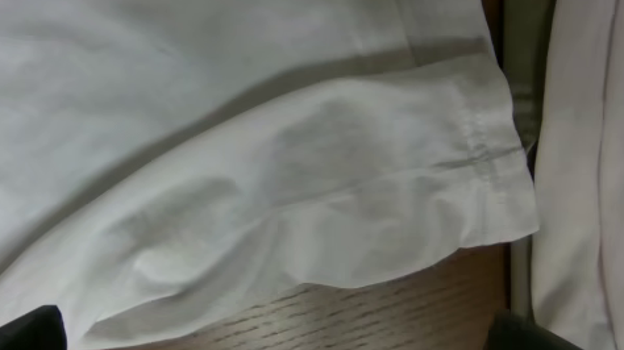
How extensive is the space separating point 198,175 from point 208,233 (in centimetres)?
2.7

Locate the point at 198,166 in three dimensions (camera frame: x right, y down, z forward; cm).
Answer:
(-4.8, -0.4, 17.8)

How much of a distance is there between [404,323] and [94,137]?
16.3 centimetres

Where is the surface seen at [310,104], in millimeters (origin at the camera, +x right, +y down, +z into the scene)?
(-1, -28, 173)

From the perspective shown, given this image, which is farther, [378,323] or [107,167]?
[378,323]

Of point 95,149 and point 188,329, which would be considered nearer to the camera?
point 95,149

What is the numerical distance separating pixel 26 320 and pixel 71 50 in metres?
0.123

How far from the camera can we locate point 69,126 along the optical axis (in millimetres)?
171

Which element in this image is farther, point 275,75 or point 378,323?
point 378,323

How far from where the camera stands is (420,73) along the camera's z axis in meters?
0.170

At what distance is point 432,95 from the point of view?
0.168 meters

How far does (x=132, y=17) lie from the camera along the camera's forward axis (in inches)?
6.33

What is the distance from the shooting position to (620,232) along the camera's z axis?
163mm

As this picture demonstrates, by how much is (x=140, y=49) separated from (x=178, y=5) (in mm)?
23

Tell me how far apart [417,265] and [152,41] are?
0.146 meters

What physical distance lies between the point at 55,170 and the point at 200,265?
0.248 feet

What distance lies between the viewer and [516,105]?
0.554ft

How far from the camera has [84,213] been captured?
0.181 meters

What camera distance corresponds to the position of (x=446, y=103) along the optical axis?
0.544 feet

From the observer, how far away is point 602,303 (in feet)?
0.568

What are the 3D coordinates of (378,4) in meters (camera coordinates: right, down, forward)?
(0.024, -0.064, 0.164)
